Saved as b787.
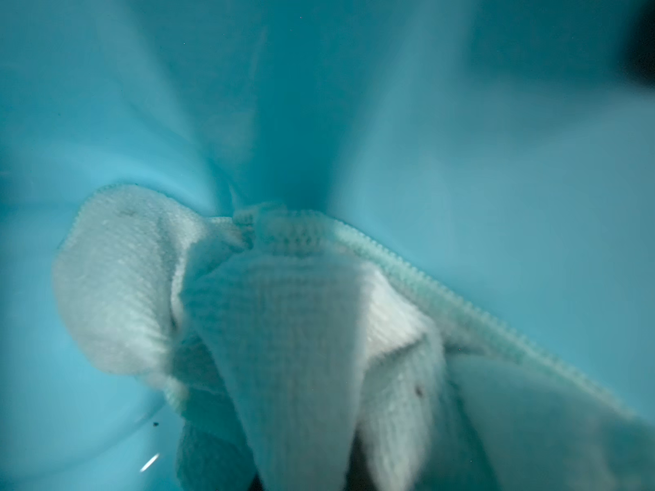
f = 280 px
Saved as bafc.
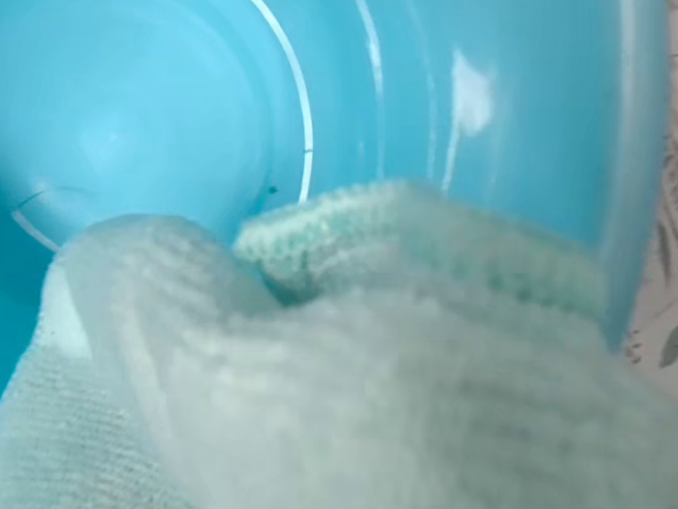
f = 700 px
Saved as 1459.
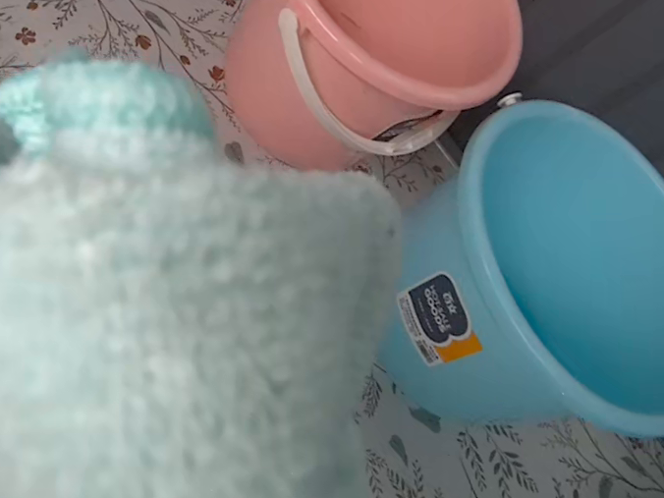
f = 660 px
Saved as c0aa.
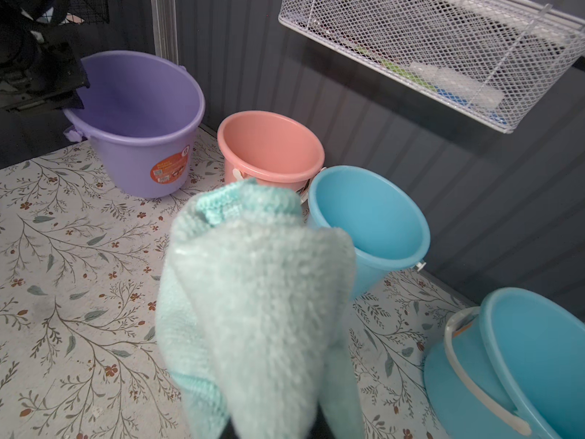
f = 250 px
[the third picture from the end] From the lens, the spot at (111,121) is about 22.0 cm away.
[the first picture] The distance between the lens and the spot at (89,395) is 10.4 cm.
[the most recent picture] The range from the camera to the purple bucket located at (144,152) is 37.6 cm.
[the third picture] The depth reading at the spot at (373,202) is 7.0 cm.
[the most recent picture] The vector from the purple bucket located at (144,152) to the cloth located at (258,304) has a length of 40.9 cm.
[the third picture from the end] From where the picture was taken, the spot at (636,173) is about 11.9 cm away.
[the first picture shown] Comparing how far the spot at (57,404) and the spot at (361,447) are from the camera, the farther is the spot at (57,404).
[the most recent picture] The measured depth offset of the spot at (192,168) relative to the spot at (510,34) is 32.7 cm.
